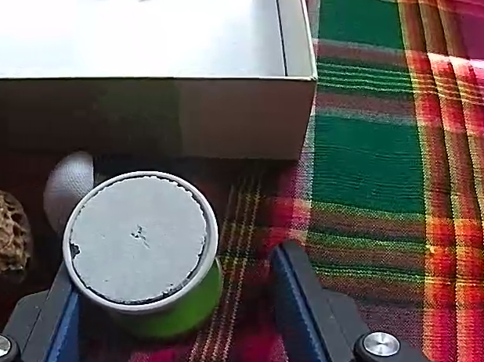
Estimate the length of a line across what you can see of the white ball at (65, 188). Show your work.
Physical span ≈ 2.0 cm
Edge pixels: (46, 217), (88, 154)
Span in the image = √((88 - 46)² + (217 - 154)²) = 76 px
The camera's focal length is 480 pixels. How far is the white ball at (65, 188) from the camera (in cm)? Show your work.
Distance from the camera = focal length × physical span / span in the image = 480 × 2.0 / 76 = 12.6 cm
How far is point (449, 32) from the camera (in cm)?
18.6
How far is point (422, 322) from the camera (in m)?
0.113
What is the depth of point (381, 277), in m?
0.122
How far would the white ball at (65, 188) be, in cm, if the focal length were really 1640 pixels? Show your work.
Distance from the camera = focal length × physical span / span in the image = 1640 × 2.0 / 76 = 43.2 cm
